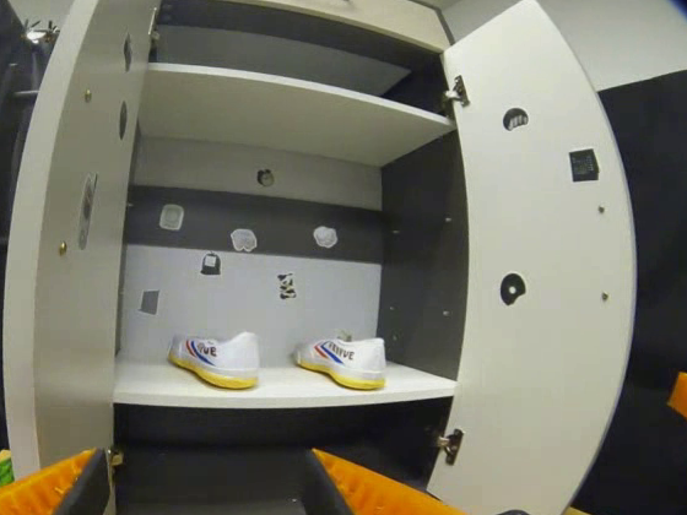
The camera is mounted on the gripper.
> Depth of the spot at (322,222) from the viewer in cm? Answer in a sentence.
Seen from the camera, the spot at (322,222) lies at a depth of 80.6 centimeters.
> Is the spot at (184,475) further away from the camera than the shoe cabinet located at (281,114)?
No.
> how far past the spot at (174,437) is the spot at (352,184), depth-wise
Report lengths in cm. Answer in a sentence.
The spot at (352,184) sits deeper in the scene than the spot at (174,437), by 27.3 centimeters.
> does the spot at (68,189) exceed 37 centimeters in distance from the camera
No.
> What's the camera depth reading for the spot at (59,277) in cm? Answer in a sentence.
The spot at (59,277) has a depth from the camera of 15.3 centimeters.
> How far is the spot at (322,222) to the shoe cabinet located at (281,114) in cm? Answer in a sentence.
The distance separating the spot at (322,222) and the shoe cabinet located at (281,114) is roughly 27.6 centimeters.
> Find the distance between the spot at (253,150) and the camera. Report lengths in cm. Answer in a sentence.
Along the camera's viewing axis, the spot at (253,150) is 75.4 centimeters out.
